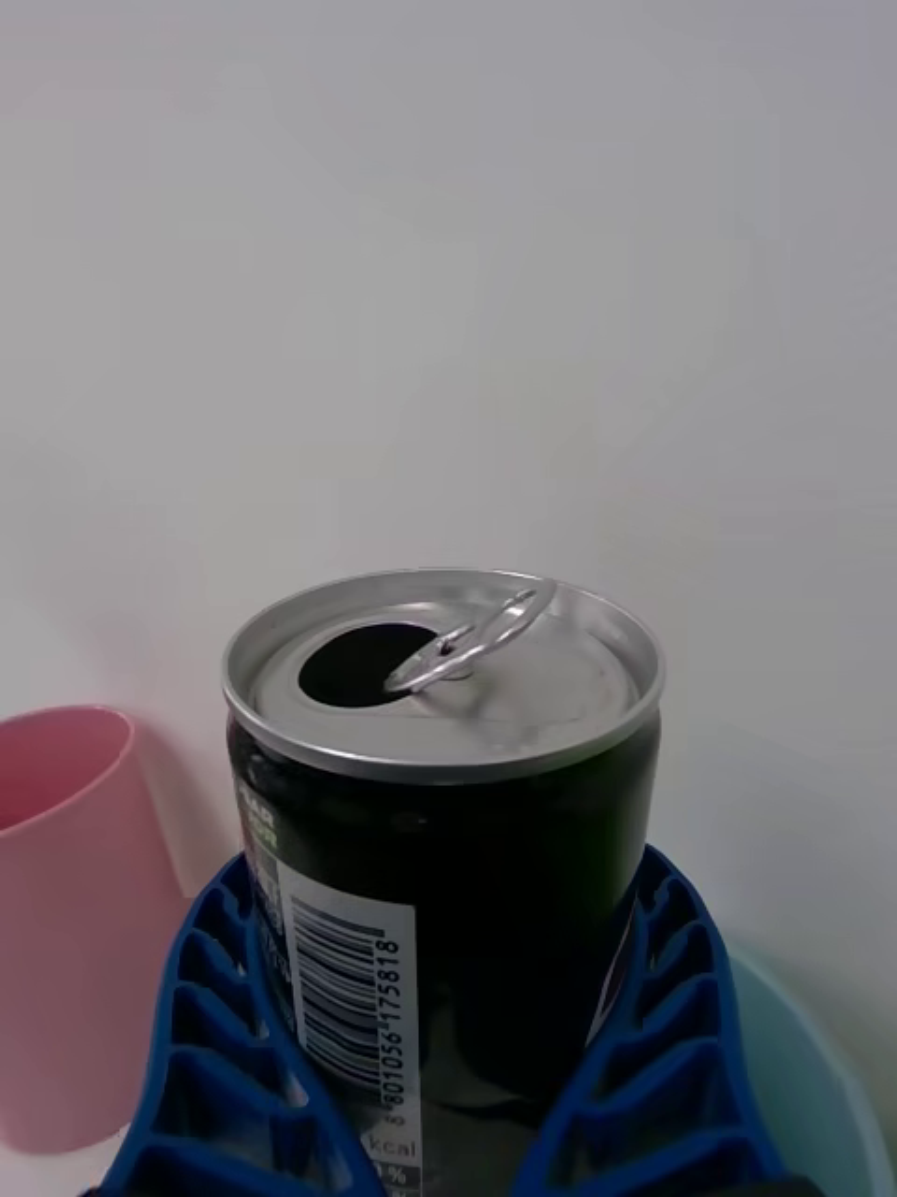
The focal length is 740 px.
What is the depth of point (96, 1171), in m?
0.426
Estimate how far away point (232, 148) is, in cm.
25.5
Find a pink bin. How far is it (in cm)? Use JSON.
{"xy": [66, 917], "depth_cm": 40.3}
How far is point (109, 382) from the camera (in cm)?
35.3
